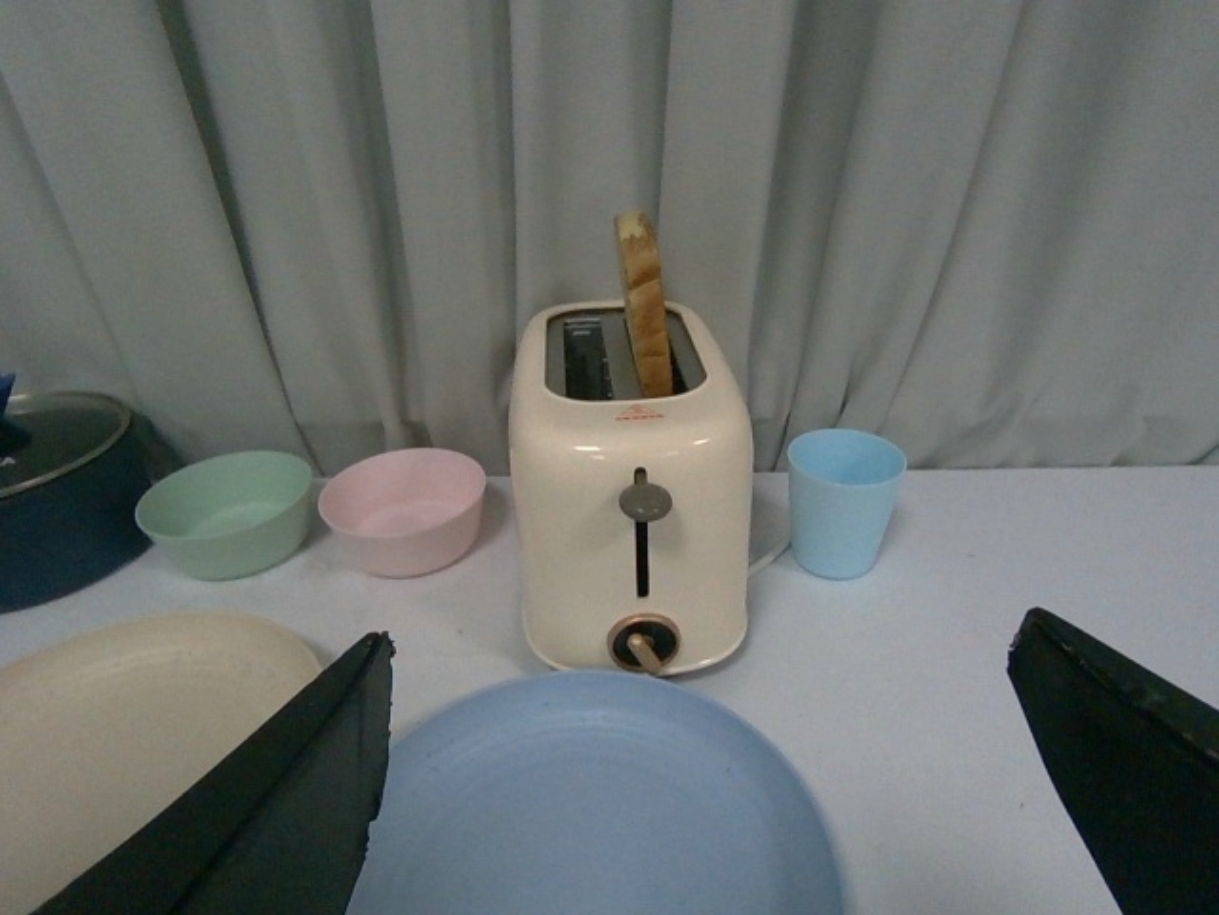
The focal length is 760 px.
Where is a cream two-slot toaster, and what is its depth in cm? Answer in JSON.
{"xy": [633, 485], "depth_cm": 36.2}
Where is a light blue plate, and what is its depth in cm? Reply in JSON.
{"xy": [591, 792], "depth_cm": 37.7}
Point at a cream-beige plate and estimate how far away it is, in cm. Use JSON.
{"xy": [120, 715], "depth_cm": 42.8}
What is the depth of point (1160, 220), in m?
0.512
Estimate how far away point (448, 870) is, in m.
0.343
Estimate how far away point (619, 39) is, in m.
0.454
